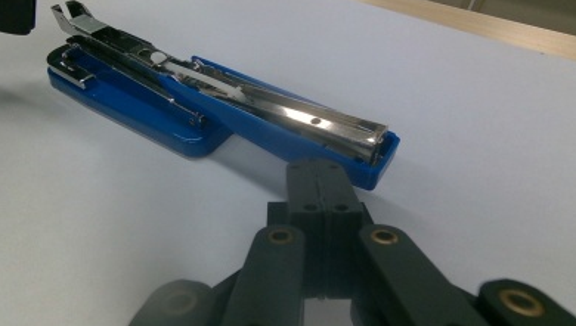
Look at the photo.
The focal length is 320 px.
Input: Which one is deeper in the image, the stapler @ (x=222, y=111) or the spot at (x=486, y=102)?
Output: the spot at (x=486, y=102)
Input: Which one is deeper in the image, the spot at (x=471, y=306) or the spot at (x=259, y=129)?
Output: the spot at (x=259, y=129)
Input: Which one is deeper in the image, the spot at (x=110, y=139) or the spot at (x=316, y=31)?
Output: the spot at (x=316, y=31)
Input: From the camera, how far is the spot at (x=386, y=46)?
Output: 240 mm
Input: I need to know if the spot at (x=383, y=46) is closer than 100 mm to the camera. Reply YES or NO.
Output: NO
